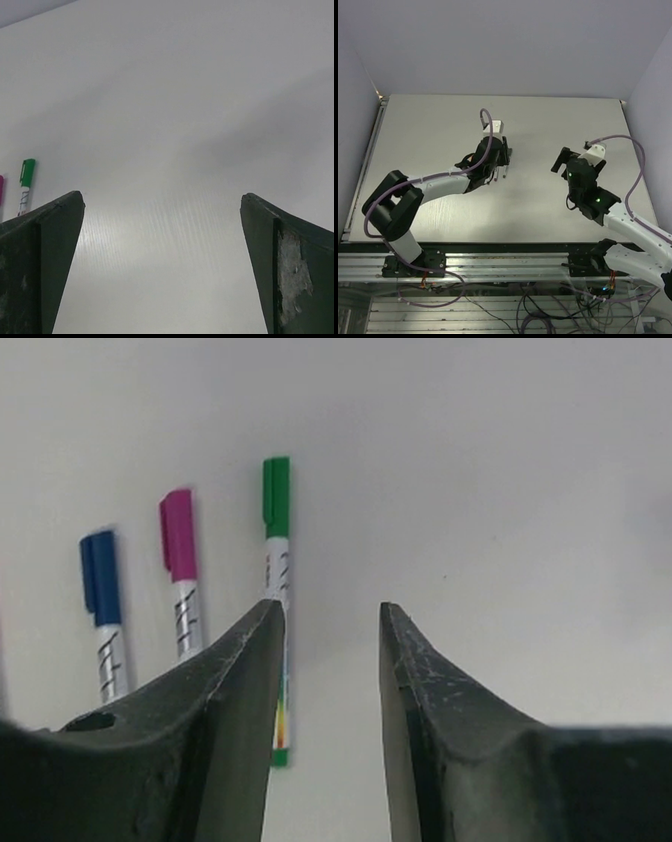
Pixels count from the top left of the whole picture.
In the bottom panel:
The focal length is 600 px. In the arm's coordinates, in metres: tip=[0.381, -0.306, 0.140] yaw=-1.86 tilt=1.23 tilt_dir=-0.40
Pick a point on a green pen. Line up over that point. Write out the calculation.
Green pen: pixel (278, 575)
Going straight down, the gripper lands at: (274, 677)
Error right in the image ≈ -0.002 m
Error up in the image ≈ 0.046 m
Image right, in the arm's axes = (cos(yaw), sin(yaw)) = (cos(-1.86), sin(-1.86)) = (-0.285, -0.958)
Image up, in the arm's axes = (-sin(yaw), cos(yaw)) = (0.958, -0.285)
Move = error right * image right + error up * image up = -0.002 * (-0.285, -0.958) + 0.046 * (0.958, -0.285) = (0.045, -0.011) m
Target = tip + move = (0.381, -0.306) + (0.045, -0.011) = (0.426, -0.317) m
Distance to move = sqrt(0.045^2 + (-0.011)^2) = 0.046 m
Lined up already (within 0.02 m)? 0.046 >= 0.02, so no
